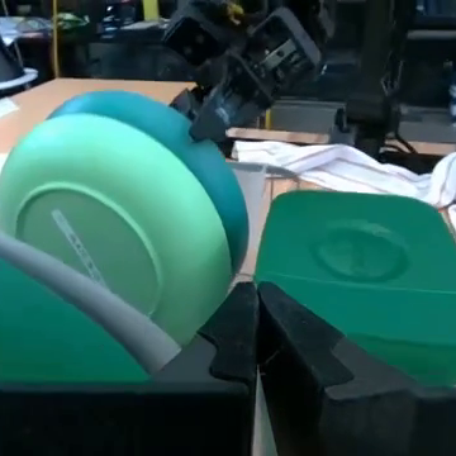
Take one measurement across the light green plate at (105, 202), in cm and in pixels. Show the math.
Physical size ≈ 21.2 cm
Edges: (16, 146), (229, 280)
Size in pixels = √((229 − 16)² + (280 − 146)²) = 252 px
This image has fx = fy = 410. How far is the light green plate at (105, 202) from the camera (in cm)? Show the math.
Depth = focal length × physical size ÷ size in pixels = 410 × 21.2 ÷ 252 = 34.5 cm
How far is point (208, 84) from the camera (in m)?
0.38
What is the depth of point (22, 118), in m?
1.30
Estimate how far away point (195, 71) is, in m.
0.39
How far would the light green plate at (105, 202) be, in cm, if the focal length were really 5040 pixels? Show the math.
Depth = focal length × physical size ÷ size in pixels = 5040 × 21.2 ÷ 252 = 424.0 cm
